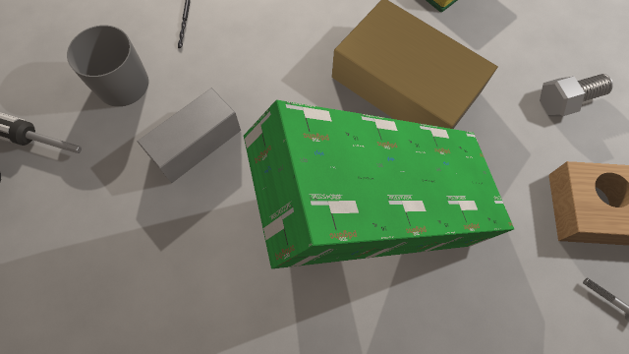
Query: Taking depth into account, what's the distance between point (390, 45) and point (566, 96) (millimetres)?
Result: 155 mm
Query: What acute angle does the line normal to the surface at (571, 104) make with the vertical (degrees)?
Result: 60°
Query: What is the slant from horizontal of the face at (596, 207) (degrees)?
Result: 0°
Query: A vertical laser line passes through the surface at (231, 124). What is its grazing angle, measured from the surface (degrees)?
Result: 0°
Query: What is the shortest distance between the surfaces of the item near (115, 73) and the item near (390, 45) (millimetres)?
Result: 169 mm
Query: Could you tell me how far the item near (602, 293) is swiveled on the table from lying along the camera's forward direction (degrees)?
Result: 54°
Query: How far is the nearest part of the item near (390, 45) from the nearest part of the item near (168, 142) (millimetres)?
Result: 99 mm
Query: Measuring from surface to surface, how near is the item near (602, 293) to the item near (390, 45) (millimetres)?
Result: 152 mm
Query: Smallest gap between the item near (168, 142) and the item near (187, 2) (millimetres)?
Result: 76 mm
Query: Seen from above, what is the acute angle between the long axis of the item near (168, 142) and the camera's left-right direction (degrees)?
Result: 42°
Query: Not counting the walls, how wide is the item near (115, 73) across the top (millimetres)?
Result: 50 mm
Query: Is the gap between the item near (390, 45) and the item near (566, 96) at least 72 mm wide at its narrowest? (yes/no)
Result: no
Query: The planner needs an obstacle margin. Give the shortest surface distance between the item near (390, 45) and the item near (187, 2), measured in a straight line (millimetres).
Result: 146 mm
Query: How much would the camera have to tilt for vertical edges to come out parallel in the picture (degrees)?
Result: 68°
